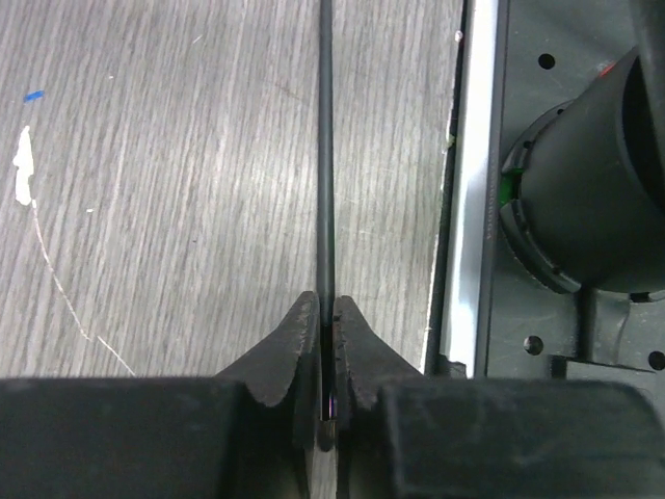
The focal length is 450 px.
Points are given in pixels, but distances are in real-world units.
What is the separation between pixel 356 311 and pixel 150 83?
118 mm

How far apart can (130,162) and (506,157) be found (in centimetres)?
13.4

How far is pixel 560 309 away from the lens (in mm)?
148

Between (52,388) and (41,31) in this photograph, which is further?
(41,31)

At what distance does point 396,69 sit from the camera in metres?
0.172

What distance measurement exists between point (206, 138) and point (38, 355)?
0.094 m

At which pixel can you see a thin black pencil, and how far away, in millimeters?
[325,156], 165 millimeters

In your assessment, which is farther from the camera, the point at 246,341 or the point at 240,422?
the point at 246,341

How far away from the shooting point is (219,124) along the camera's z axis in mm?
166

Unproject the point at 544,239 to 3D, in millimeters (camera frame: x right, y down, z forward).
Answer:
(66, -3, 139)

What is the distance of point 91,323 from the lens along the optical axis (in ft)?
0.498

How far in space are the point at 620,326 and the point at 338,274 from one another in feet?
0.307

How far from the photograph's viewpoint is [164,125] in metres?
0.165

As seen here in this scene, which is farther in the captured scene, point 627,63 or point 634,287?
point 634,287

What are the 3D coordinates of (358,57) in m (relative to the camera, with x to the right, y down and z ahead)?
(0.010, -0.073, 0.172)

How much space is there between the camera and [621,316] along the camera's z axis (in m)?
0.145

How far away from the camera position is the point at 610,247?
11.6 cm

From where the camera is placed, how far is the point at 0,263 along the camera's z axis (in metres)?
0.155
